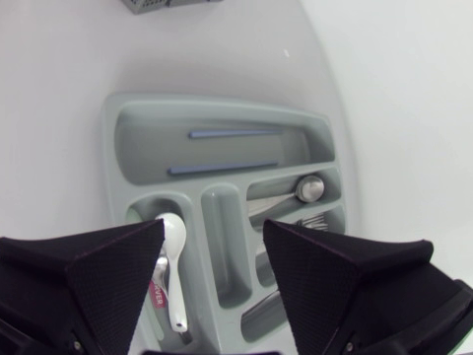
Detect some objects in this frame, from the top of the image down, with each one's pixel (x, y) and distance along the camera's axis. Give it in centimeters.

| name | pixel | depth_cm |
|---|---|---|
| blue stick | [198, 134] | 25.1 |
| blue stick | [178, 170] | 22.9 |
| metal spoon | [310, 188] | 34.4 |
| white plastic spoon | [174, 227] | 19.6 |
| metal spoon | [162, 264] | 19.4 |
| gray cutlery tray | [233, 301] | 20.2 |

